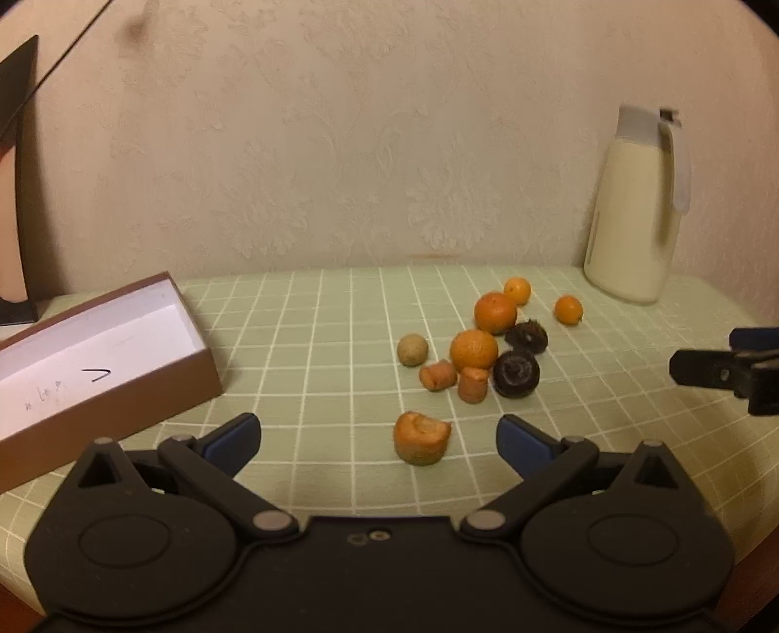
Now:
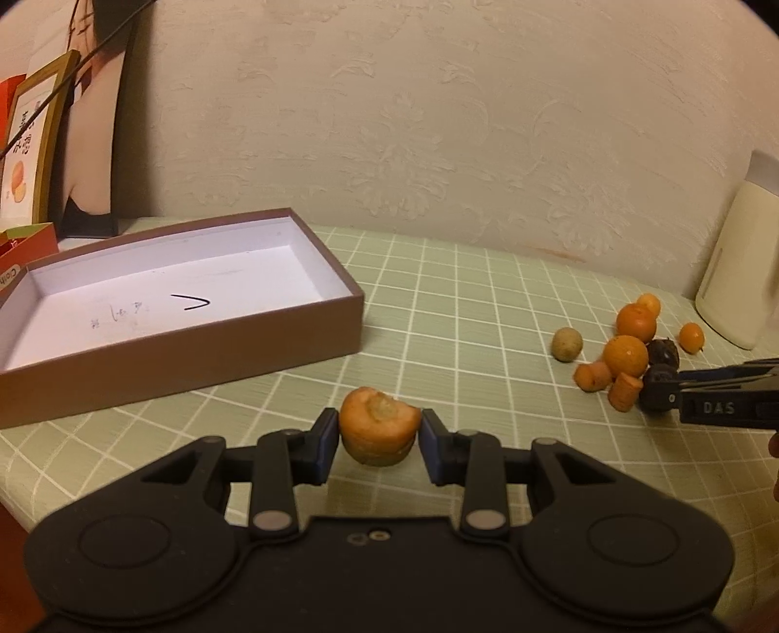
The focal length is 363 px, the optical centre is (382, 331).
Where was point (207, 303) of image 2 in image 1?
[108, 372]
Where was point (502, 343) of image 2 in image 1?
[351, 360]
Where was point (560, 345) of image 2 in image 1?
[402, 353]
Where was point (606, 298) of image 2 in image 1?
[474, 290]
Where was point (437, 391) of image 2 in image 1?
[285, 417]
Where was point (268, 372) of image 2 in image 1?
[154, 424]
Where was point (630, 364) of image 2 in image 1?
[474, 358]
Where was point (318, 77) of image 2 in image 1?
[177, 141]
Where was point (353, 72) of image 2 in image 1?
[206, 130]
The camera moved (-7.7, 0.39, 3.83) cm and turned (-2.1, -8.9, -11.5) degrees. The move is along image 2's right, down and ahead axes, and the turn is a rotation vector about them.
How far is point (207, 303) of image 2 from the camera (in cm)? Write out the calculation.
Same point in image 1: (108, 372)
Lens distortion: too large to triangulate
Depth ≈ 28.6 cm
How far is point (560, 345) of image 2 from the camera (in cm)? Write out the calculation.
Same point in image 1: (402, 353)
Lens distortion: too large to triangulate
Depth ≈ 25.7 cm
